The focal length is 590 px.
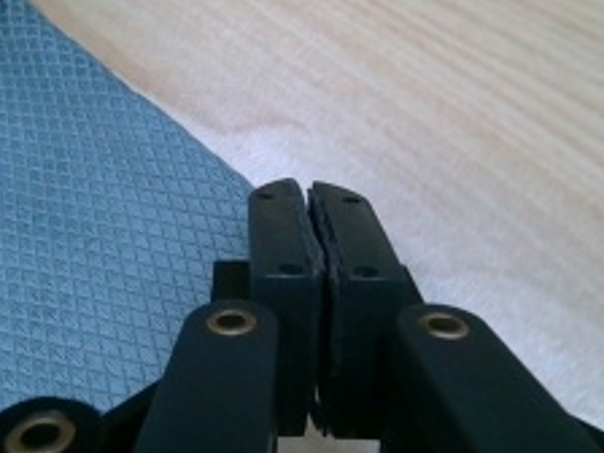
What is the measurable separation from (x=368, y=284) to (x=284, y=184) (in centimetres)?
3.0

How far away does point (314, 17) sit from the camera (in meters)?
0.144

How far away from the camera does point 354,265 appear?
3.00 inches

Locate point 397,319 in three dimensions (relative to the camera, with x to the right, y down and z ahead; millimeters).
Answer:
(11, 11, 73)

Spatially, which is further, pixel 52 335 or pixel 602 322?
pixel 602 322

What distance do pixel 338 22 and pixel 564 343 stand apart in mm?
87

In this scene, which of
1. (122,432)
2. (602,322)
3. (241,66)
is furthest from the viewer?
(241,66)

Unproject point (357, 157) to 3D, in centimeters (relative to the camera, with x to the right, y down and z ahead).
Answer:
(1.2, -1.5, 12.7)

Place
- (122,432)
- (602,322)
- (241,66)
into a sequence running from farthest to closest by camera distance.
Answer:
(241,66) > (602,322) > (122,432)

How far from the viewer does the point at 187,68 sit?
13.6 cm

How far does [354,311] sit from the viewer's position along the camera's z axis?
0.075 metres

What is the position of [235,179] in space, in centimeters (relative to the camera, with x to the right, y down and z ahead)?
(-1.3, -1.0, 11.7)

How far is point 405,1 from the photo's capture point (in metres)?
0.148

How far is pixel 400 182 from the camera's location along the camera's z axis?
0.125 metres

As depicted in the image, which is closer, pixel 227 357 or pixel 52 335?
pixel 227 357

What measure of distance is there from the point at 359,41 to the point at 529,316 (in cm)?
7.3

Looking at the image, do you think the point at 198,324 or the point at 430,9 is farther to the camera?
the point at 430,9

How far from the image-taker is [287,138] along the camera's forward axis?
0.421 ft

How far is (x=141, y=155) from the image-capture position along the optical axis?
11.9 cm

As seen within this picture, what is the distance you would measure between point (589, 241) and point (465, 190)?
0.084ft

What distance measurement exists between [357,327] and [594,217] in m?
0.072

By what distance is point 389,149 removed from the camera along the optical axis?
128 millimetres

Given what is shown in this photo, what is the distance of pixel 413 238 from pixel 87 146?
0.223ft
